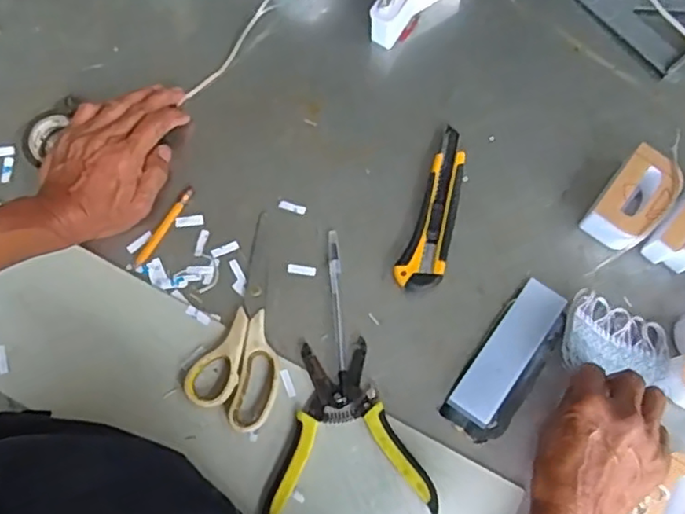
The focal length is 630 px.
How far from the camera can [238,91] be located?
0.628m

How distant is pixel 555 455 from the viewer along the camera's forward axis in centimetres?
40.8

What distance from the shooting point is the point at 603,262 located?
548 millimetres

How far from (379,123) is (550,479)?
0.355m

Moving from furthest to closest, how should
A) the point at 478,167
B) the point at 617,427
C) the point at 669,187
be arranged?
the point at 478,167 → the point at 669,187 → the point at 617,427

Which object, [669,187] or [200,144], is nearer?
[669,187]

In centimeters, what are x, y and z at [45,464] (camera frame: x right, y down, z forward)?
(-16.5, 11.6, 36.0)

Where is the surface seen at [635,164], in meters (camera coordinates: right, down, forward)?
(0.258, -0.082, 0.542)

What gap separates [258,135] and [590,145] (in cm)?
31.9

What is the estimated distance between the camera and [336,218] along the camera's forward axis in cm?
58.1

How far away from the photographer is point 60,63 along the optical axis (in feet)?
2.062

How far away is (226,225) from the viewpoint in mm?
586

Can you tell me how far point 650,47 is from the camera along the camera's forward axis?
61.8 centimetres

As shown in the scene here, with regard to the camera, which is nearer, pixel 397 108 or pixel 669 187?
pixel 669 187

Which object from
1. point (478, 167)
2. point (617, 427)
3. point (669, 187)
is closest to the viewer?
point (617, 427)

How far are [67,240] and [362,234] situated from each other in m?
0.253

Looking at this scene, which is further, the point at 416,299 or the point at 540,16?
the point at 540,16

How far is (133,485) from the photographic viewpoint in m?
0.371

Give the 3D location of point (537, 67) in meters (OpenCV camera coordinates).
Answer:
(0.193, -0.187, 0.617)

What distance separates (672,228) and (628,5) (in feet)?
0.809

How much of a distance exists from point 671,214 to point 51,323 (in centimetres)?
55.8

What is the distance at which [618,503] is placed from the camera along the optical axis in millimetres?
397

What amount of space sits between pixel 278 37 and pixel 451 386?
385mm
